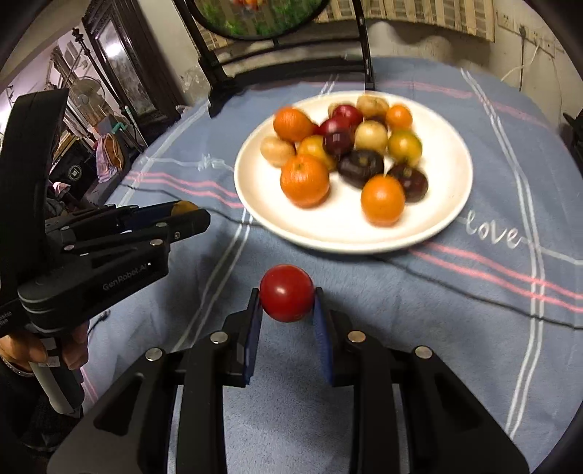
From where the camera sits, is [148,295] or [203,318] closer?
[203,318]

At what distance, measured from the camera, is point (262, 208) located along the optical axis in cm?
20.6

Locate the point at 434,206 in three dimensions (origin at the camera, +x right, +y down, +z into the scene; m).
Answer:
(0.131, -0.028, 0.168)

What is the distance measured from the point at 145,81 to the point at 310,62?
4.451 ft

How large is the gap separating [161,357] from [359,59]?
47.9 centimetres

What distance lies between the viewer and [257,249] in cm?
21.3

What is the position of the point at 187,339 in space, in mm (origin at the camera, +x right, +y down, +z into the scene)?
(-96, 96, 181)

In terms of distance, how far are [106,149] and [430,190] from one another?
2.164 m

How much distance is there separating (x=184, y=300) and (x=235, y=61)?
476 millimetres

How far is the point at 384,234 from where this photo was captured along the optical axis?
0.569 feet

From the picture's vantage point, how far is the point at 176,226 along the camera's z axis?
134 mm

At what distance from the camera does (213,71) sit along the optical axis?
0.394 m

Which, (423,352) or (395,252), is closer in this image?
(423,352)

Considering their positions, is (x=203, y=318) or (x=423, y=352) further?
(x=203, y=318)

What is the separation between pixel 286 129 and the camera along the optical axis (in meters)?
0.215

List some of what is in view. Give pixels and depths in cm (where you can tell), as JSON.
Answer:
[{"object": "standing fan", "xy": [85, 97]}, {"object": "red fruit", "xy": [286, 297], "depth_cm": 10.6}, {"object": "dark glazed cabinet", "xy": [123, 73]}]

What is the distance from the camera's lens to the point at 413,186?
170 millimetres

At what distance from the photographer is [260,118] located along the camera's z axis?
0.343 metres
